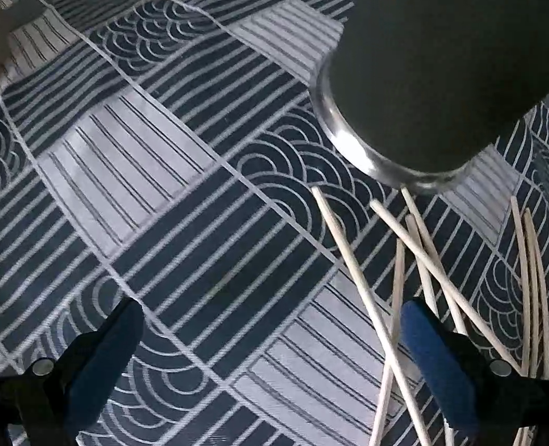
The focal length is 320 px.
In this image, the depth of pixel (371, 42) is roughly 12 cm.
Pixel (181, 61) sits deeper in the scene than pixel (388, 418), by 5 cm.
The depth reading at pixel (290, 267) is 14 cm.
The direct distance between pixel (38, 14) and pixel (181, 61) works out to 17 cm.
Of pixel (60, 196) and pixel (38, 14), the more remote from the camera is pixel (38, 14).
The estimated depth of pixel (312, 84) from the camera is 18 cm.
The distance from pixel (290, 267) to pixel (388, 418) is 9 cm.
